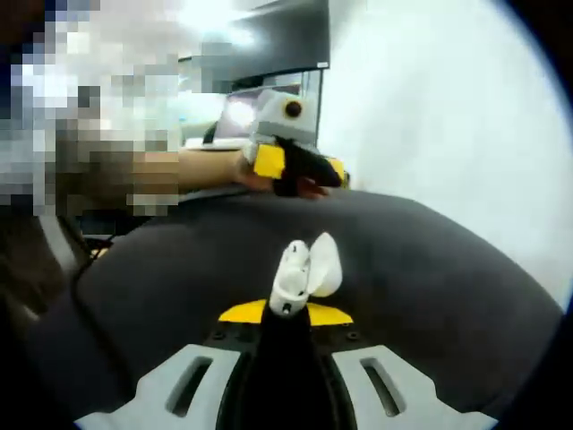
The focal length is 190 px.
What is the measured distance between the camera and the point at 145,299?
101 mm

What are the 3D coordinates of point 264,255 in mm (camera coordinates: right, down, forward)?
(-22, 39, 185)

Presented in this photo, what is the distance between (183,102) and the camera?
2.099m

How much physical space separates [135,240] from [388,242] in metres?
0.328

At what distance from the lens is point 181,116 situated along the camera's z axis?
2.138 metres

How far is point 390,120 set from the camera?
0.700 m

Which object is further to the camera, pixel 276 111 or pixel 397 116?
pixel 397 116

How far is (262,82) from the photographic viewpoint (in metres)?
0.607

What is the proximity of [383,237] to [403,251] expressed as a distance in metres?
0.043

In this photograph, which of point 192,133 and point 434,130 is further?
point 192,133

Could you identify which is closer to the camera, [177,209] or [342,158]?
[177,209]

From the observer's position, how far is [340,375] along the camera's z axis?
0.046m

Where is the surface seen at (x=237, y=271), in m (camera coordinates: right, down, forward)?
(-0.042, 0.048, 0.155)

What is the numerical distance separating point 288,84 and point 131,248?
2.239ft

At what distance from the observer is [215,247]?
0.621 feet

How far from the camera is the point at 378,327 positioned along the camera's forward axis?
0.103m

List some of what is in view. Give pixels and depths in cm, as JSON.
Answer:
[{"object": "dark worktop", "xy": [430, 269], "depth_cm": 16.9}, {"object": "open white charging case", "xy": [306, 269], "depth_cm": 9.8}]

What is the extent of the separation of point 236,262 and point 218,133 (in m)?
0.680
